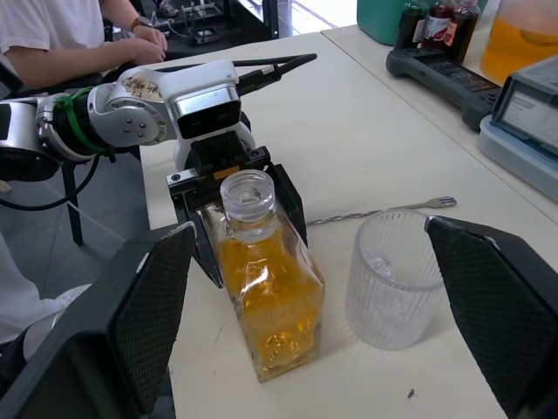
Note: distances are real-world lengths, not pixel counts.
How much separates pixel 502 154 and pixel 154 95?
0.379 meters

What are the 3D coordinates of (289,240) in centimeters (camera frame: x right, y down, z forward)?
(0.6, 2.0, 20.1)

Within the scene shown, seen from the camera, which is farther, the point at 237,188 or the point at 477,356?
the point at 237,188

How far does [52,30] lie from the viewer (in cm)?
88.2

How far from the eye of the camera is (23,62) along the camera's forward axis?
0.839m

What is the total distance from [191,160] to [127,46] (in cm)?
88.2

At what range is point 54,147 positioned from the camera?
0.314 m

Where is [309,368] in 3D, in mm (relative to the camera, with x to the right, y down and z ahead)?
(22, 124, 262)

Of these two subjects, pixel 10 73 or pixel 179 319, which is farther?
pixel 10 73

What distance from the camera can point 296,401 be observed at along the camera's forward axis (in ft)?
0.808

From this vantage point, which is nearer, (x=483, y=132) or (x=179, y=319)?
(x=179, y=319)

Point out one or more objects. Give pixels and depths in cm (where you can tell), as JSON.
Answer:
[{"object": "clear glass stopper", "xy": [248, 193]}, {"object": "long spoon", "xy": [350, 216], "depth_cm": 36.1}]

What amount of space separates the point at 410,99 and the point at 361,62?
0.142 m

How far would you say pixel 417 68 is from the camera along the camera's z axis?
1.693 feet

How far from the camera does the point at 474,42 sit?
2.078 feet

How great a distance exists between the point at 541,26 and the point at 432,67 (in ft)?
0.459

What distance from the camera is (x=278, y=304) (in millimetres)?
189

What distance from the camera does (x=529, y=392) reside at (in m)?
0.064
